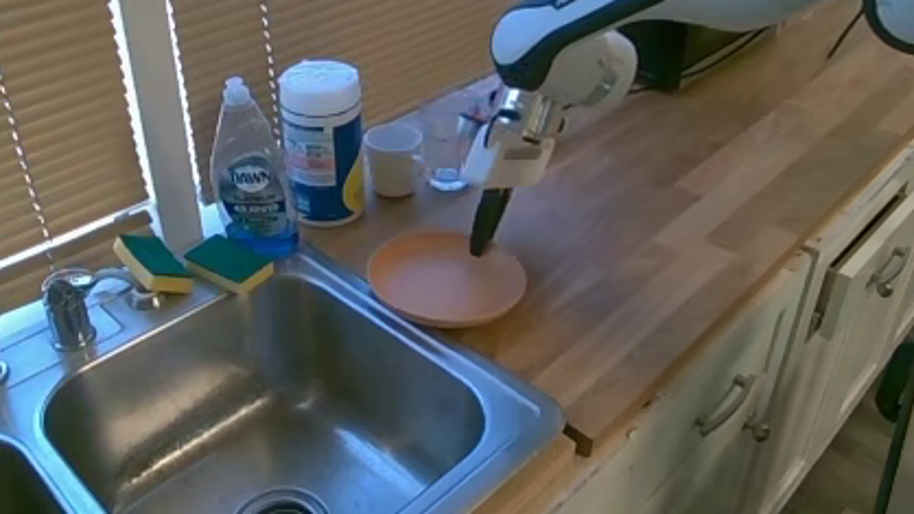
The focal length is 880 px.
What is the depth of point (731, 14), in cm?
83.5
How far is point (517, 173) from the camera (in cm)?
112.2
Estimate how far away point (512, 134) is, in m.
1.063
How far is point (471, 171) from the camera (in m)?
1.047
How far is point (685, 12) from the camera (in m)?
0.847
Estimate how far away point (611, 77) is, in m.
0.990
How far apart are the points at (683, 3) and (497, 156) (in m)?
0.293
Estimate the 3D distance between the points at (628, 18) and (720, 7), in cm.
8.6
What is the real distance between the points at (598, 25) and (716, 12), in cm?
11.2
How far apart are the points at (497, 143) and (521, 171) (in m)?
0.111
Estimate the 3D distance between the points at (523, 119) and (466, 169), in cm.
9.9
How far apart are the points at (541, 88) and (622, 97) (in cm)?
10.9
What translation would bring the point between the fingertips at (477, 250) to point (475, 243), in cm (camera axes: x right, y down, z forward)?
-0.4, -0.9, -0.7
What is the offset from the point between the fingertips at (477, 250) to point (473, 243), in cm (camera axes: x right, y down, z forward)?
-0.6, -0.9, -0.6
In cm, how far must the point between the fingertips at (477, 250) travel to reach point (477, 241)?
1.6
